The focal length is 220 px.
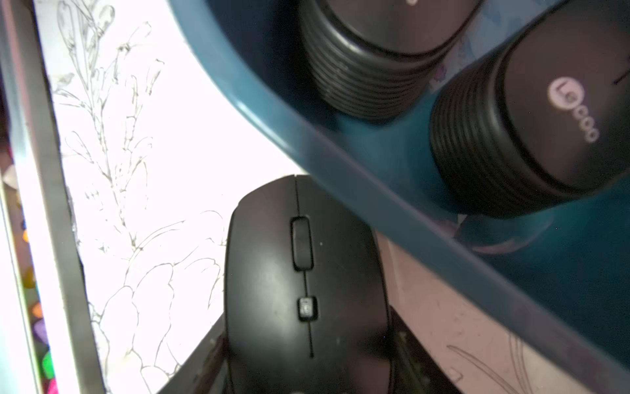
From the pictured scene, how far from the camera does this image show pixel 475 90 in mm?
76

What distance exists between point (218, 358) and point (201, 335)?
0.04 meters

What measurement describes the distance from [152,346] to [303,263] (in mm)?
84

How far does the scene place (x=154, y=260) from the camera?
9.9 centimetres

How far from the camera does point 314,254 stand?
0.07m

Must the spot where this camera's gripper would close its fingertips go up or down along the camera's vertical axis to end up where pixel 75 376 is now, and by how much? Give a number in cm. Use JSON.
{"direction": "down", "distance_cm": 2.6}

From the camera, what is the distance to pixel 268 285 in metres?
0.07

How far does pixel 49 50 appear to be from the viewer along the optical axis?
0.10 meters

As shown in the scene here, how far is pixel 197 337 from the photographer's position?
98 millimetres

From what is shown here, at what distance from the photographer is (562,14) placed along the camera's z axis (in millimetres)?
71

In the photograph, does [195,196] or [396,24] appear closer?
[396,24]

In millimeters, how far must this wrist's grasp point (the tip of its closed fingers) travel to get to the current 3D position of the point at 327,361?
30

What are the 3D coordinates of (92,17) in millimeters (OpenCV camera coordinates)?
(-100, -76, 102)

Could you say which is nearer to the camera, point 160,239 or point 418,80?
point 418,80

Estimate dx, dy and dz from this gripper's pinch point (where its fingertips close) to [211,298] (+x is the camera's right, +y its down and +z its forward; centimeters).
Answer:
(-4.4, -0.7, 0.3)

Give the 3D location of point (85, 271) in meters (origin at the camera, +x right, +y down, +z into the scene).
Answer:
(-0.101, 0.033, 0.100)

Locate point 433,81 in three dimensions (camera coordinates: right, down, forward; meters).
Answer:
(0.056, -0.047, 0.099)

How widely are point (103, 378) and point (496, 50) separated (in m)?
0.20

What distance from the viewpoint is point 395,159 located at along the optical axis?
9.8cm

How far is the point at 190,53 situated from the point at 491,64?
120 mm

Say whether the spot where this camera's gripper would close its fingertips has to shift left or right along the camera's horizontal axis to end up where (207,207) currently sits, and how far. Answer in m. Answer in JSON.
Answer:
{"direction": "left", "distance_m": 0.047}

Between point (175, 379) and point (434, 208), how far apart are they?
10.8cm

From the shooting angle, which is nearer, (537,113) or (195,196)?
(537,113)

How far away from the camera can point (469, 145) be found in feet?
0.26

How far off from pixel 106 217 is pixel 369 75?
0.12 meters
